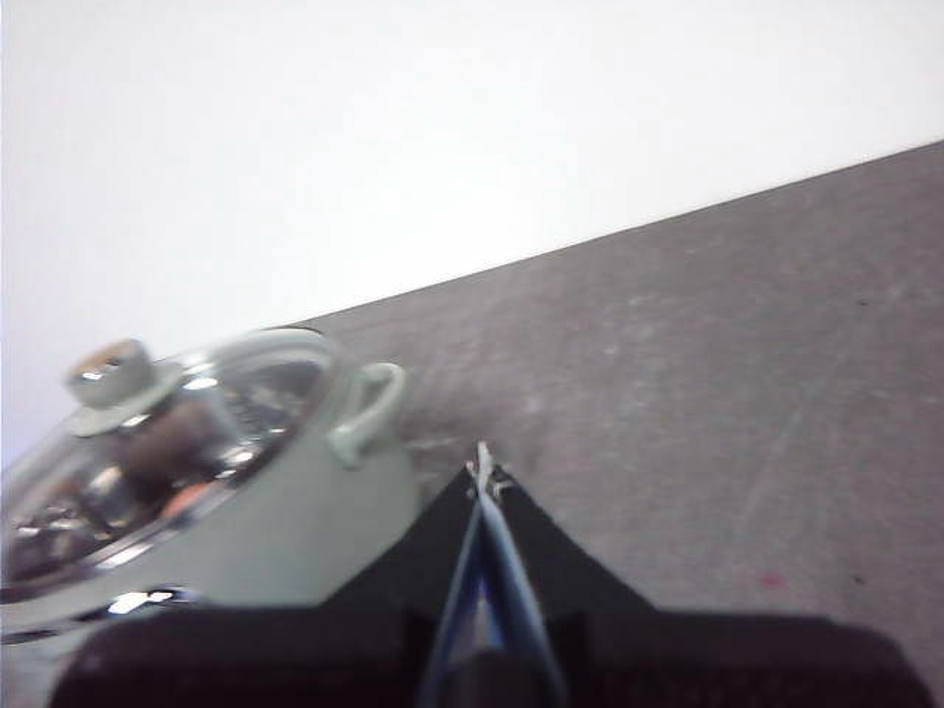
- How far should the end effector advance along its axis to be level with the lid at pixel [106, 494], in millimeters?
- 269 millimeters
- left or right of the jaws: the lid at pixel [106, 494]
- left
